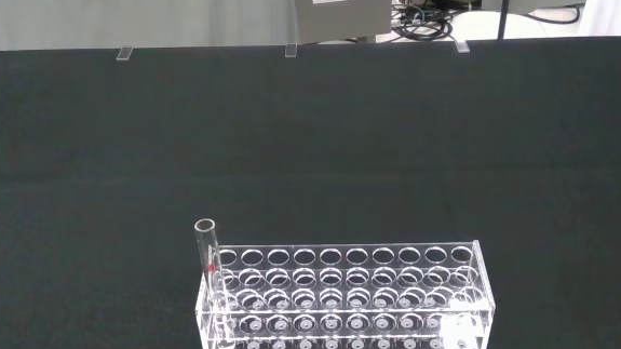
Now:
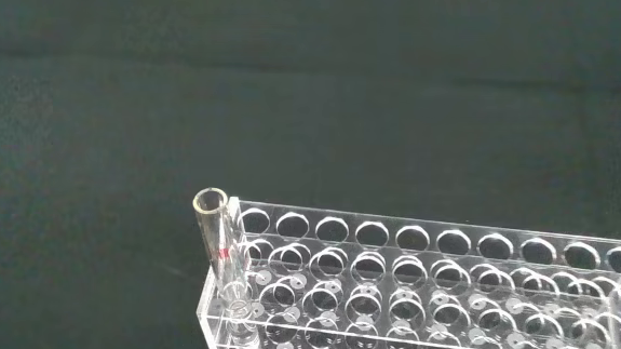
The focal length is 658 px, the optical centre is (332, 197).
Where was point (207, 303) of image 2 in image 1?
[202, 301]
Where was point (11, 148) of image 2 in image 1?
[34, 245]
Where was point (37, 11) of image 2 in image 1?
[38, 153]
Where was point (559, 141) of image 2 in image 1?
[425, 199]
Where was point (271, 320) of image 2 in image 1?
[242, 320]
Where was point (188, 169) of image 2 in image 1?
[168, 244]
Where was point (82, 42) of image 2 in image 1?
[77, 171]
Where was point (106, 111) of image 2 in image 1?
[102, 214]
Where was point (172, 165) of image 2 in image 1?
[156, 243]
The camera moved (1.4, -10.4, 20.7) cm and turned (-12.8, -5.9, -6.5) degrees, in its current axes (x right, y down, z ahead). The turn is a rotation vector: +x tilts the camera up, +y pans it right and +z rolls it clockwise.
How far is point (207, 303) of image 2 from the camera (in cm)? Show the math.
In image 1: (202, 301)
Lens distortion: small
Corrected for the turn = (202, 301) rotated by (12.8, 5.9, 6.5) degrees = (270, 142)
Shift in y = 142 - 303 = -161 px
Pixels from centre = 142 - 197 = -55 px
Depth = (focal length * move down - pixels from centre * move ahead) / shift = (658 * (-10.4) - (-55) * 20.7) / (-161) = (-6843.2 - (-1138.5)) / (-161) = -5704.7 / (-161) = 35.4 cm
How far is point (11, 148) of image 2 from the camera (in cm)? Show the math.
In image 1: (34, 245)
Lens distortion: small
Corrected for the turn = (34, 245) rotated by (12.8, 5.9, 6.5) degrees = (114, 69)
Shift in x = 114 - 11 = 103 px
Pixels from centre = 114 - 332 = -218 px
Depth = (focal length * move right - pixels from centre * move ahead) / shift = (658 * 1.4 - (-218) * 20.7) / 103 = (921.2 - (-4512.6)) / 103 = 5433.8 / 103 = 52.8 cm
